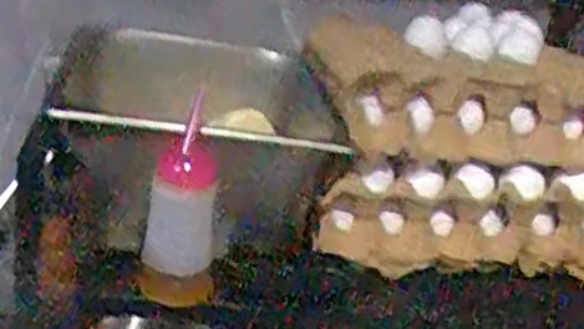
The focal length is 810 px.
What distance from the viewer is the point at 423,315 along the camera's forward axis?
848 millimetres

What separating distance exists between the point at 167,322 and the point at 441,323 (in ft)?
1.186

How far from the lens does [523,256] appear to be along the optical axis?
0.798 m

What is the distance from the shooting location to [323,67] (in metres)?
0.809

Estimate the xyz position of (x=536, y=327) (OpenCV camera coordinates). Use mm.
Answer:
(230, 153, 767)

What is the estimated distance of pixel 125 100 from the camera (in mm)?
820

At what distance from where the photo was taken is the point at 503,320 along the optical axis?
79.4 cm

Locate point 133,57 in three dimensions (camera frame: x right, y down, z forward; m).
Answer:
(-0.162, -0.109, 0.827)

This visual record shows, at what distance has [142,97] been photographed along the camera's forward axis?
2.684 feet

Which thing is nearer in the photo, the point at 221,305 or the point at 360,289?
the point at 360,289

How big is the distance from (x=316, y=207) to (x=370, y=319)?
171 millimetres

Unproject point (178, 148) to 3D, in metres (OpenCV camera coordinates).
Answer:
(-0.095, -0.013, 0.673)

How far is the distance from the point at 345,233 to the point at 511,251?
0.535ft

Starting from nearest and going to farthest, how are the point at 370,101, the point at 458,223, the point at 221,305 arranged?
the point at 370,101, the point at 458,223, the point at 221,305

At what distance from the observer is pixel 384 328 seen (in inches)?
35.18

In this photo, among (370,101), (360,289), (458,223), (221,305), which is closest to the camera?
(370,101)

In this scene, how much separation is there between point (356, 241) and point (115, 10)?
0.341 meters

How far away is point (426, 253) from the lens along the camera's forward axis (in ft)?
2.658

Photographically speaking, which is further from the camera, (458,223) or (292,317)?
(292,317)

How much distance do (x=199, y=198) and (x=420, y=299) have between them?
0.291 metres

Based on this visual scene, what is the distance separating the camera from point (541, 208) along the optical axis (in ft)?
2.430

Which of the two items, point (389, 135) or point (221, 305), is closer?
point (389, 135)

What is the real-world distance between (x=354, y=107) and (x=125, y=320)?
0.461 metres
